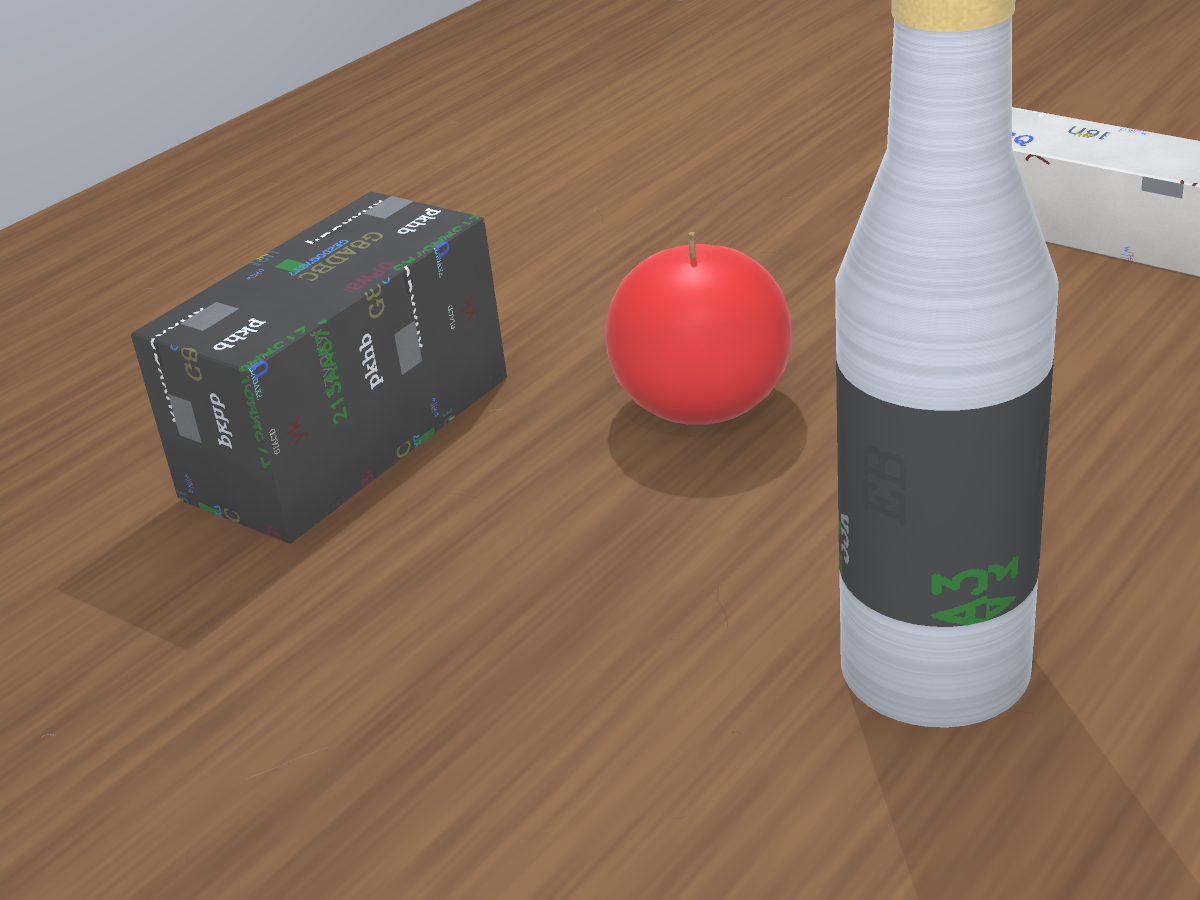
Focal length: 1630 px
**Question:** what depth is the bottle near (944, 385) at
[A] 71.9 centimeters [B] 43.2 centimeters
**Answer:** B

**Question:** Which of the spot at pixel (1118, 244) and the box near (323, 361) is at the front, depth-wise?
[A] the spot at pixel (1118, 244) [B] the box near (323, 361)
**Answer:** B

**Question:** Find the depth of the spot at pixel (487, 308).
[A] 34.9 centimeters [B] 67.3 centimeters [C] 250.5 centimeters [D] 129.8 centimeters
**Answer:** B

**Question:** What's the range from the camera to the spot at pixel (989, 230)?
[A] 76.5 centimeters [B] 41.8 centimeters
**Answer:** B

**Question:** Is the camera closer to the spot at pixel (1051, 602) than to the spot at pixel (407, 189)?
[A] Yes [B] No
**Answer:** A

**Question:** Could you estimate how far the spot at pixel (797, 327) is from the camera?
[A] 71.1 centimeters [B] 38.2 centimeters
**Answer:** A

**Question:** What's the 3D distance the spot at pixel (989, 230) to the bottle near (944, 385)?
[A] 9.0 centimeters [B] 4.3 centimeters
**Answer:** B

